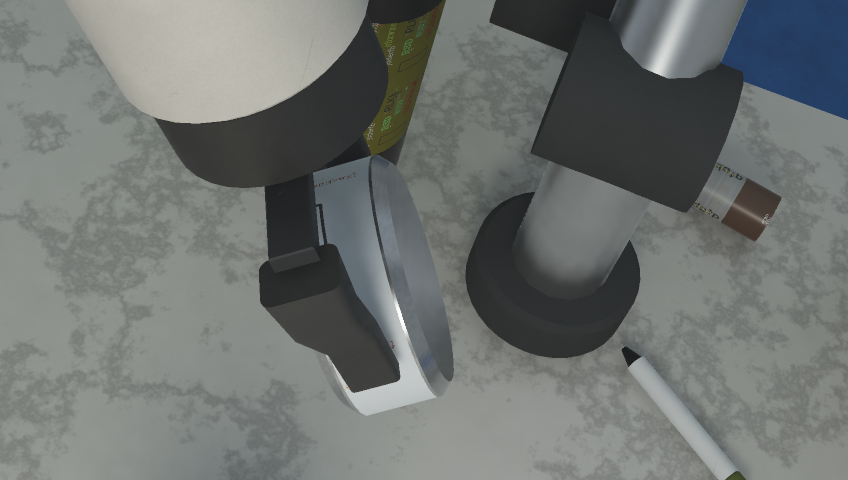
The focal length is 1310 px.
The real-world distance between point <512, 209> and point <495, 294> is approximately 0.060 metres.
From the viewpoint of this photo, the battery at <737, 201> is 0.818 metres away.
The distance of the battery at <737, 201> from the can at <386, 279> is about 0.463 metres.
